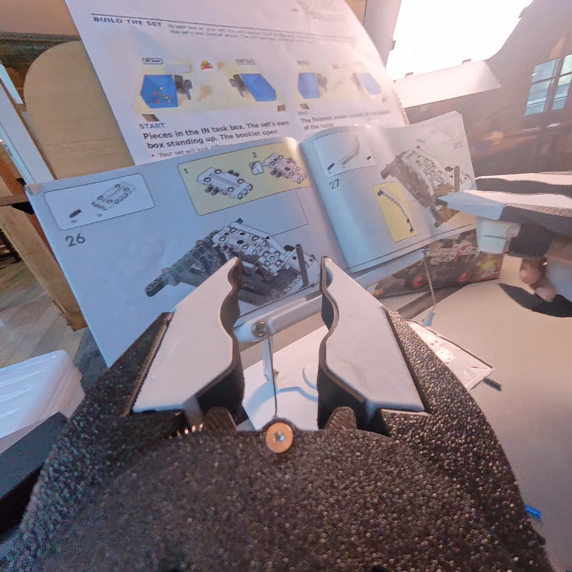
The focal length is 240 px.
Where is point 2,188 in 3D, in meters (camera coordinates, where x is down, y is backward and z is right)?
(-0.631, -1.558, -1.842)

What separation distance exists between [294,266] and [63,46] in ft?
0.675

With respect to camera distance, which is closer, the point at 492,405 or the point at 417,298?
the point at 492,405

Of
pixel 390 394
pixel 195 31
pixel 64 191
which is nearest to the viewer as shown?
pixel 390 394

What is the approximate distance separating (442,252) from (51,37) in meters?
3.990

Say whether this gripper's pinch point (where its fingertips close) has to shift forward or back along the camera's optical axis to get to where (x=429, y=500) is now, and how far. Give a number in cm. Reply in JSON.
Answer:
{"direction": "back", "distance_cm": 10.9}

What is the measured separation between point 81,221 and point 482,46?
2.215 ft

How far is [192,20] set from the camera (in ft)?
0.630

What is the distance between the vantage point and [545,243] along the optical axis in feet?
0.653

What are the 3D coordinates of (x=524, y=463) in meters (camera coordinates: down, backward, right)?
(0.154, -0.209, 0.208)

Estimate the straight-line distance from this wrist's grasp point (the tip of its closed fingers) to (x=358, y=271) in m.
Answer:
0.091

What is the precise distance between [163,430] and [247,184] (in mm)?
167

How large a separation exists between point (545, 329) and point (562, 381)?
9.9 cm

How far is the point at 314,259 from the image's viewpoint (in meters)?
0.196

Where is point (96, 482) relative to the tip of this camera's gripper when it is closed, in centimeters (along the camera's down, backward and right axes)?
(5.4, 10.4, -3.8)

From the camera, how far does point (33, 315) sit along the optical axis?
245.2 centimetres

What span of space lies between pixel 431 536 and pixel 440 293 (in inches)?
19.49

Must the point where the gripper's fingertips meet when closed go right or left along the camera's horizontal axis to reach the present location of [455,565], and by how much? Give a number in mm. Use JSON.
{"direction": "right", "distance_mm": 26}

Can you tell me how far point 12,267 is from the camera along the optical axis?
4.576 metres

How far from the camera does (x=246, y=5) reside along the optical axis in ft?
0.721

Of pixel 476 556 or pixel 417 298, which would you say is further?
pixel 417 298

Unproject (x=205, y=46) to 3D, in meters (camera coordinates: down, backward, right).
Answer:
(-0.190, -0.191, -0.064)

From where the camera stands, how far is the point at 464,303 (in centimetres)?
41.8

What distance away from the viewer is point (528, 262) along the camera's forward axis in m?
0.232

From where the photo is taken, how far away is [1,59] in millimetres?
2477

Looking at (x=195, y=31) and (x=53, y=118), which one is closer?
(x=53, y=118)

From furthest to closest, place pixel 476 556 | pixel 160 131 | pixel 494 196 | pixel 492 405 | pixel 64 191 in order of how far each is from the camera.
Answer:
pixel 492 405 > pixel 494 196 > pixel 160 131 > pixel 64 191 > pixel 476 556
